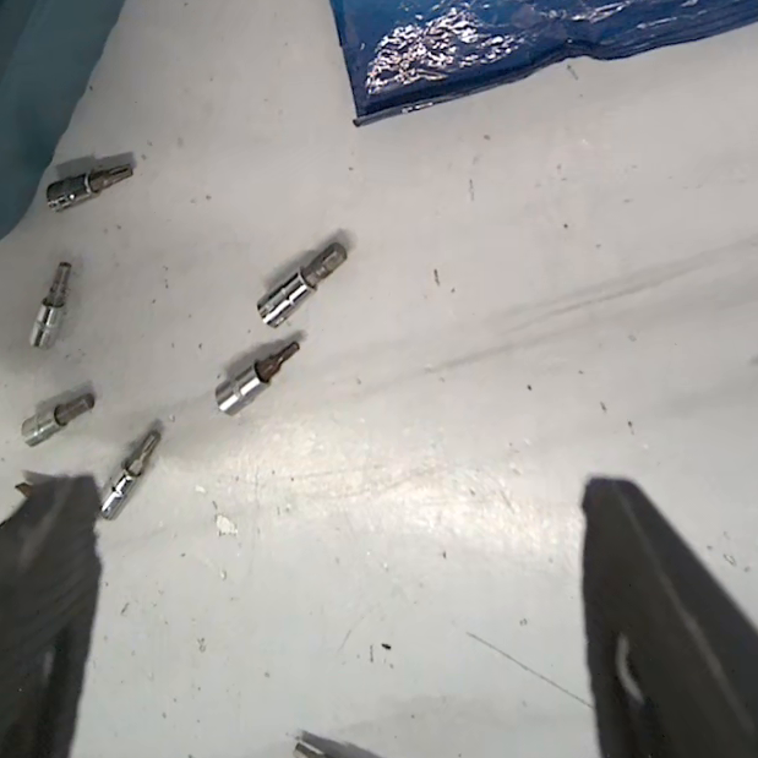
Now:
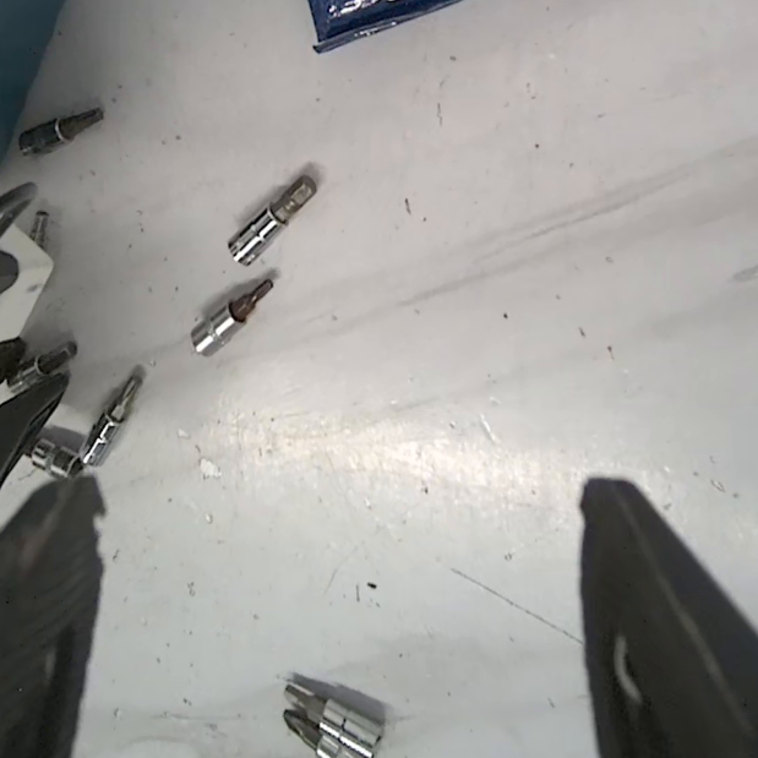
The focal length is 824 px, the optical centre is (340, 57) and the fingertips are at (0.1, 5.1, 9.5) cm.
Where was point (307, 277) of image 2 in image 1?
[333, 341]
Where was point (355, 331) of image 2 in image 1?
[379, 395]
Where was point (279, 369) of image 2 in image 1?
[302, 430]
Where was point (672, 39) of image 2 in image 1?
[700, 133]
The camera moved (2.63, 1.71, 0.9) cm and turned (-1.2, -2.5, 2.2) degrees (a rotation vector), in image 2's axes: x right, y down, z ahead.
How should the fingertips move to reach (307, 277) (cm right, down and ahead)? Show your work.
Same point in image 1: (333, 341)
Lens distortion: small
Corrected for the turn = (333, 341) rotated by (1.2, 2.5, -2.2) degrees = (379, 321)
Disparity in x = 379 − 307 = 72 px
Pixels from centre = 379 − 340 = 39 px
Depth = (focal length × move right − pixels from centre × move ahead) ÷ disparity = (824 × 2.63 − 39 × 0.9) ÷ 72 = (2167.12 − 35.1) ÷ 72 = 2132.02 ÷ 72 = 29.6 cm
Right of the camera ≈ -1.2 cm
Down from the camera ≈ 7.4 cm
Offset = (right, down, depth) − fingertips = (-1.2, 7.4, 29.6) − (0.1, 5.1, 9.5) = (-1.3, 2.3, 20.1) cm
Would the fingertips close on that exact spot? no
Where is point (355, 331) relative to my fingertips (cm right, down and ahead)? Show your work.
Same point in image 1: (379, 395)
Lens distortion: small
Corrected for the turn = (379, 395) rotated by (1.2, 2.5, -2.2) degrees = (427, 374)
Disparity in x = 427 − 355 = 72 px
Pixels from centre = 427 − 340 = 87 px
Depth = (focal length × move right − pixels from centre × move ahead) ÷ disparity = (824 × 2.63 − 87 × 0.9) ÷ 72 = (2167.12 − 78.3) ÷ 72 = 2088.82 ÷ 72 = 29.0 cm
Right of the camera ≈ 0.5 cm
Down from the camera ≈ 9.0 cm
Offset = (right, down, depth) − fingertips = (0.5, 9.0, 29.0) − (0.1, 5.1, 9.5) = (0.4, 3.9, 19.5) cm
Would the fingertips close on that exact spot? no
